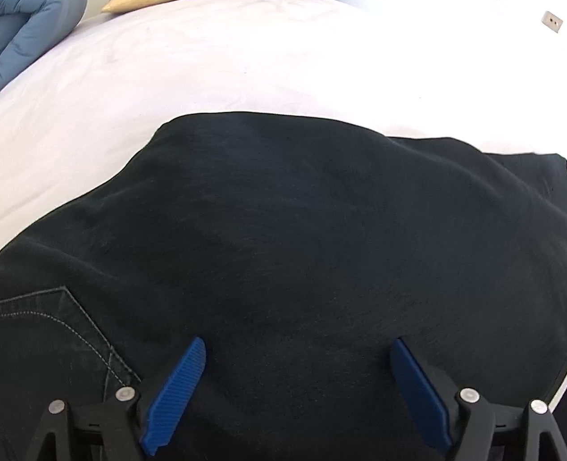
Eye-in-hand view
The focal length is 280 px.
Input: How far does the camera sit from the white bed seen at (207, 58)?
(A) 264 millimeters (B) 133 millimeters
Output: A
Input: How far does the camera sit from pixel (429, 171)?
(A) 161 millimeters (B) 92 millimeters (C) 499 millimeters (D) 283 millimeters
Output: A
Input: How far does the camera sit from pixel (112, 367)?
(A) 170 millimeters (B) 103 millimeters (C) 281 millimeters
Output: B
Input: How far does the camera sit from pixel (357, 375)?
(A) 62 millimeters (B) 107 millimeters (C) 36 millimeters
Output: B
Input: How far does the camera sit from pixel (247, 444)?
(A) 91 millimeters (B) 42 millimeters (C) 432 millimeters (D) 199 millimeters
Output: A
Input: How far does the camera sit from pixel (478, 165)?
(A) 80 millimeters (B) 17 millimeters (C) 37 millimeters (D) 174 millimeters
Output: D
Input: Distance from camera to pixel (331, 160) minus distance to pixel (438, 334): what is it?
(A) 27 millimeters (B) 15 millimeters (C) 91 millimeters (D) 49 millimeters
Output: D
Input: How much is the distance from pixel (429, 171) to the white bed seen at (207, 58)?
(A) 1223 millimeters (B) 265 millimeters (C) 441 millimeters (D) 735 millimeters
Output: B
